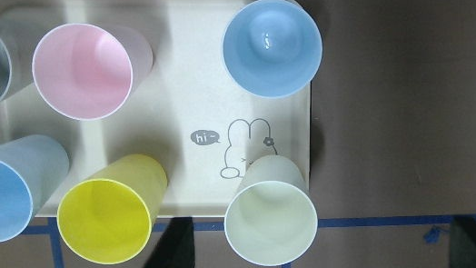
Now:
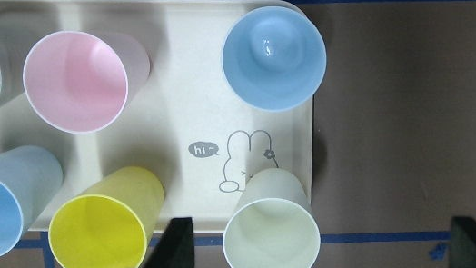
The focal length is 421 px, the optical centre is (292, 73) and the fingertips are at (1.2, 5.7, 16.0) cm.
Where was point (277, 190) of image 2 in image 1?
[276, 176]
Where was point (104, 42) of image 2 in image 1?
[110, 33]
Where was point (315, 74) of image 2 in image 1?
[312, 64]
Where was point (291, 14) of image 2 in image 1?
[288, 7]
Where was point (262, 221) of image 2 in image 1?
[261, 205]
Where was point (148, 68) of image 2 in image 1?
[151, 59]
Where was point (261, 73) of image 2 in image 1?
[260, 63]
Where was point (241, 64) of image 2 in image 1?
[240, 56]
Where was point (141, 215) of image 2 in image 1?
[145, 199]
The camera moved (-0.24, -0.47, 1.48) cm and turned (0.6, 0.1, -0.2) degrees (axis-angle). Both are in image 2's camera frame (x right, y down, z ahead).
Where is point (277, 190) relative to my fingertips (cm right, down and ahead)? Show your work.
In image 1: (276, 176)
Lens distortion: small
Without the rotation = (276, 176) rotated by (-0.6, -0.1, 0.2) degrees = (275, 181)
Shift in y = 181 − 190 = -9 px, too small to triangulate
Depth ≈ 34.5 cm
Right of the camera = (x − centre x) × depth ÷ focal length = (277 − 292) × 34.5 ÷ 421 = -1.2 cm
Down from the camera = (y − centre y) × depth ÷ focal length = (190 − 73) × 34.5 ÷ 421 = 9.6 cm
Offset = (right, down, depth) − fingertips = (-1.2, 9.6, 34.5) − (1.2, 5.7, 16.0) = (-2.4, 3.9, 18.5) cm
Is that point where the fingertips would close? no
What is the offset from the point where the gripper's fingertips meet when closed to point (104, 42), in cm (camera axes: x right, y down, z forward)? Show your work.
In image 1: (110, 33)
Lens distortion: small
Without the rotation = (110, 33) rotated by (-0.6, -0.1, 0.2) degrees = (109, 37)
Shift in x = 109 − 104 = 5 px, too small to triangulate
Depth ≈ 30.3 cm
Right of the camera = (x − centre x) × depth ÷ focal length = (104 − 292) × 30.3 ÷ 421 = -13.5 cm
Down from the camera = (y − centre y) × depth ÷ focal length = (42 − 73) × 30.3 ÷ 421 = -2.2 cm
Offset = (right, down, depth) − fingertips = (-13.5, -2.2, 30.3) − (1.2, 5.7, 16.0) = (-14.7, -7.9, 14.3) cm
Is that point where the fingertips would close? no
